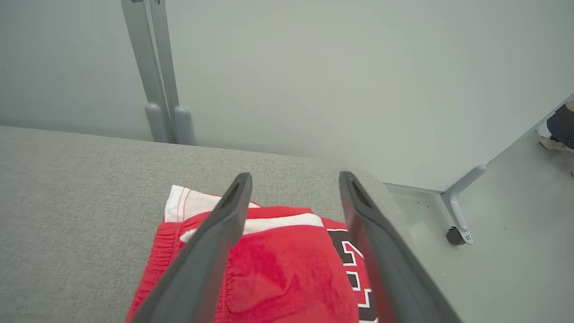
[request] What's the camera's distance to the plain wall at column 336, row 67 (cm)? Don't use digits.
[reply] Fifty-two centimetres
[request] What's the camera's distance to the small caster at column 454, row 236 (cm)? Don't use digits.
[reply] Eighty-two centimetres
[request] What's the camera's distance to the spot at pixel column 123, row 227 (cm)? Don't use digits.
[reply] Twenty-three centimetres
